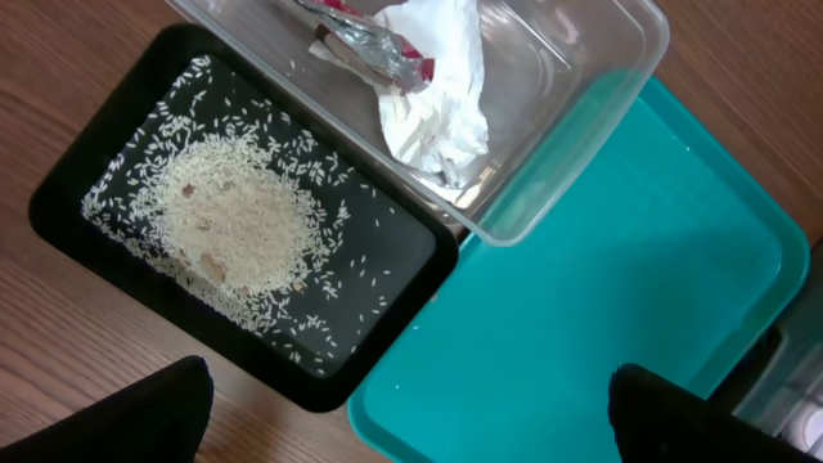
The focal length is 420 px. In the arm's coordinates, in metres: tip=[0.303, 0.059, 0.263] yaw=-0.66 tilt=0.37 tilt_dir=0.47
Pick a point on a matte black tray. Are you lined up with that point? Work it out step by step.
Matte black tray: pixel (369, 323)
Where the gripper would land: (361, 232)
Offset right in the image ≈ 0.008 m
Offset up in the image ≈ -0.081 m
Image right, in the arm's axes = (cos(yaw), sin(yaw)) = (cos(-0.66), sin(-0.66)) = (0.790, -0.613)
Image up, in the arm's axes = (-sin(yaw), cos(yaw)) = (0.613, 0.790)
Move = offset right × image right + offset up × image up = 0.008 × (0.790, -0.613) + (-0.081) × (0.613, 0.790) = (-0.043, -0.069) m
New position = tip + move = (0.303, 0.059) + (-0.043, -0.069) = (0.260, -0.010) m
Distance to move = √((-0.043)² + (-0.069)²) = 0.081 m
Lined up (within 0.02 m)? 0.081 ≥ 0.02, so no
